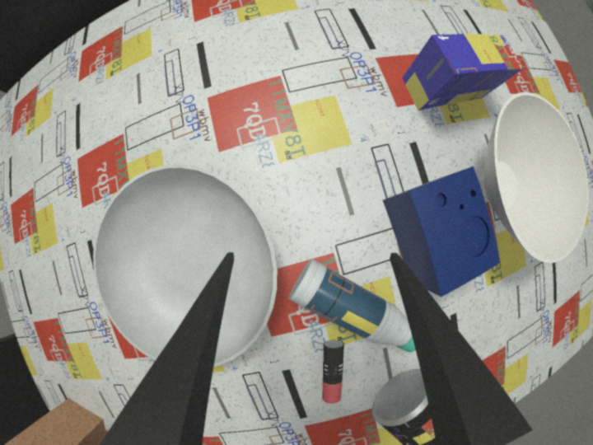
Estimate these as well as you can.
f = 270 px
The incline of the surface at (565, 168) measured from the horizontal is 60 degrees.
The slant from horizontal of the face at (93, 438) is 90 degrees.
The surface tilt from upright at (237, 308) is 56 degrees.
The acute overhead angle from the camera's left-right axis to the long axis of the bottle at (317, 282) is 30 degrees.
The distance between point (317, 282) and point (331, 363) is 9 centimetres.
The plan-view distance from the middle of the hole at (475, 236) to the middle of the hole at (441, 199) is 5 centimetres.
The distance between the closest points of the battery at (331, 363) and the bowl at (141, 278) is 7 centimetres.
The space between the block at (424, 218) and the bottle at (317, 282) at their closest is 3 centimetres.
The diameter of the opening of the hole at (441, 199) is 1 centimetre.
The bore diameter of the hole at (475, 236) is 4 centimetres.
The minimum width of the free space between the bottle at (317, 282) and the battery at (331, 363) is 2 centimetres.
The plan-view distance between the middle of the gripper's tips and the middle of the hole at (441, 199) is 11 centimetres.
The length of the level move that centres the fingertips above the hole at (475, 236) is 14 centimetres.
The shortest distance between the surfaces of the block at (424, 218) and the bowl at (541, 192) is 1 centimetre.
